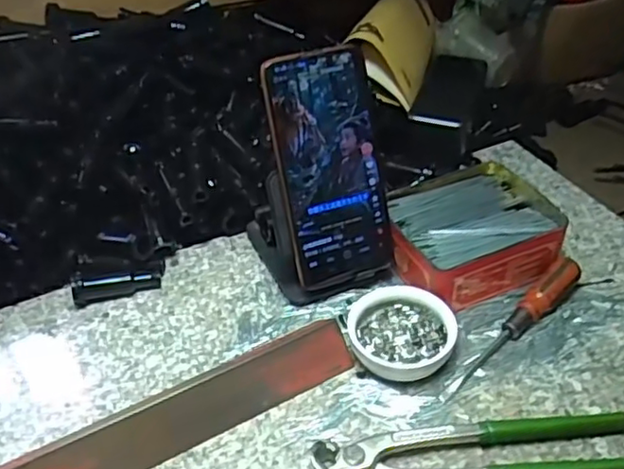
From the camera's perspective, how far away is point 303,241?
479 millimetres

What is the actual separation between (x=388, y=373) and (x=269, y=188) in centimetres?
15.5

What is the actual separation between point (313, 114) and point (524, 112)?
0.379 metres

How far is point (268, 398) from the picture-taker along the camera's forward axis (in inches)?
17.06

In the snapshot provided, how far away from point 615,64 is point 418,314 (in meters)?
0.538

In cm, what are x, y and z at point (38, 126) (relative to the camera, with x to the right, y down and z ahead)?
(-23.1, -9.1, 55.3)

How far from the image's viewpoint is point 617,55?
32.35 inches

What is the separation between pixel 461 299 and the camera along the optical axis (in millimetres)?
487

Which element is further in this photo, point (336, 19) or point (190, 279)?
point (336, 19)

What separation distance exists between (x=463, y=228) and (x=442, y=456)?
0.181 metres

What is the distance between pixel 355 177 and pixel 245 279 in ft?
0.414

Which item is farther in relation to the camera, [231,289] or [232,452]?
[231,289]

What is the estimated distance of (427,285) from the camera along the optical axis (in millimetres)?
478

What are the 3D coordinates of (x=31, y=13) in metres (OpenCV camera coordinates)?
(-0.269, -0.212, 0.629)

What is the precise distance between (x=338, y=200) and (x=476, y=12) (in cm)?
41.4

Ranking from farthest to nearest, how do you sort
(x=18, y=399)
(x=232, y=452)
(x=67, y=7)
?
(x=67, y=7) > (x=18, y=399) > (x=232, y=452)

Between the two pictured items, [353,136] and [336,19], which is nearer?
[353,136]

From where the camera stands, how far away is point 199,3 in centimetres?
68.3

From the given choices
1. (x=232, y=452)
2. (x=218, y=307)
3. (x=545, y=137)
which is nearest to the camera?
(x=232, y=452)

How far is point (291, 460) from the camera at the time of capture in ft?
1.326

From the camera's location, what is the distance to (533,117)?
0.751 m

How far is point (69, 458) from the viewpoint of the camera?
39.1cm

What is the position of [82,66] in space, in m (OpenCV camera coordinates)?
(-0.203, -0.148, 0.579)
